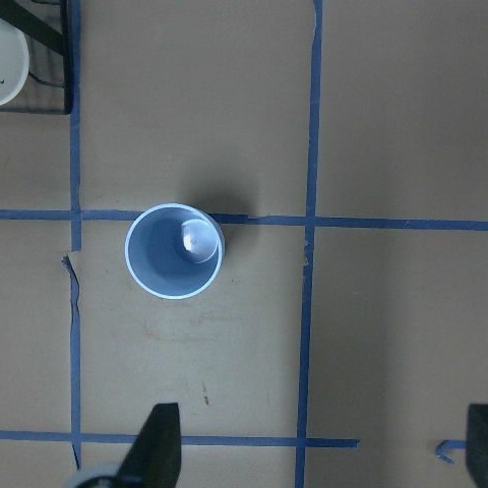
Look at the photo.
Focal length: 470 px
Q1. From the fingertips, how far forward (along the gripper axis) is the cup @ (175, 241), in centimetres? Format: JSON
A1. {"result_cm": 32.8}

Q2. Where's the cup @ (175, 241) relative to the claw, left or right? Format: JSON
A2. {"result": "left"}

